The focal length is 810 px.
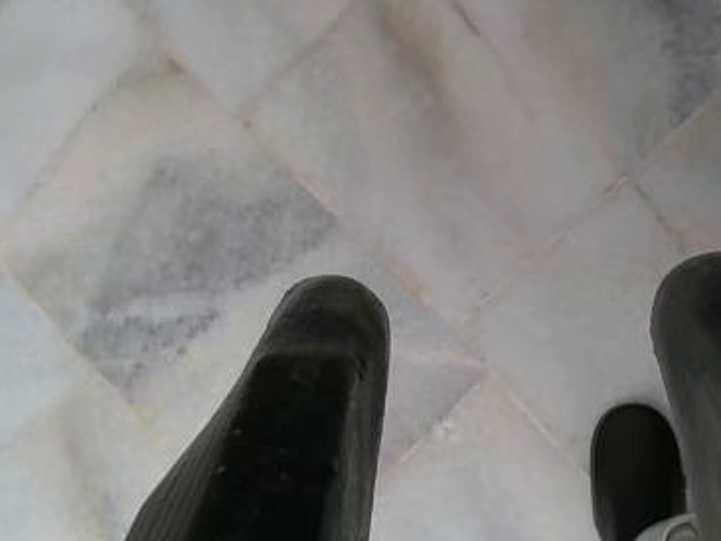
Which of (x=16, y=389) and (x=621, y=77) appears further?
(x=16, y=389)

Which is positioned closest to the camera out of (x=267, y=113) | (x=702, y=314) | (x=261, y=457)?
(x=261, y=457)

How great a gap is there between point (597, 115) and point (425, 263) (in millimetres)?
187

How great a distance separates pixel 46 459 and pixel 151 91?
0.34m

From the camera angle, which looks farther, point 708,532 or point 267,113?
point 267,113

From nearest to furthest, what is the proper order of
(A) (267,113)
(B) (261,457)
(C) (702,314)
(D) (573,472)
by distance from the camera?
(B) (261,457), (C) (702,314), (D) (573,472), (A) (267,113)

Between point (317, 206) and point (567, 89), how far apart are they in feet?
0.76

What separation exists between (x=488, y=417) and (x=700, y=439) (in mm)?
580

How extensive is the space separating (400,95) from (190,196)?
0.20 m

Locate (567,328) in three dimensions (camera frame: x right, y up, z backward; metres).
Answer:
(0.166, -0.046, -0.643)

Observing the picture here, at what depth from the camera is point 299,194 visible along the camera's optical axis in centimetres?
71.1

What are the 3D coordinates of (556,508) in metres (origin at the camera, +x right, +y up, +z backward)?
(0.155, -0.189, -0.635)

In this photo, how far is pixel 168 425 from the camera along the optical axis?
0.72 meters

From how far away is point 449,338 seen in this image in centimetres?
66.8

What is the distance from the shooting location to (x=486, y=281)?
66.4 centimetres

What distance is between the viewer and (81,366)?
0.75m

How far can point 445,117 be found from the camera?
68.5 centimetres

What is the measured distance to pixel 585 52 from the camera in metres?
0.66

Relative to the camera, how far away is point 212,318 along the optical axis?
0.72 metres

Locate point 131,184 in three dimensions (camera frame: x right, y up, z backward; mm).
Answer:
(-201, 77, -755)

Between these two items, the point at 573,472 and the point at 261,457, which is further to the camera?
the point at 573,472

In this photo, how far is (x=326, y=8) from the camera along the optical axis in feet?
2.36

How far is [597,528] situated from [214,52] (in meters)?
0.52
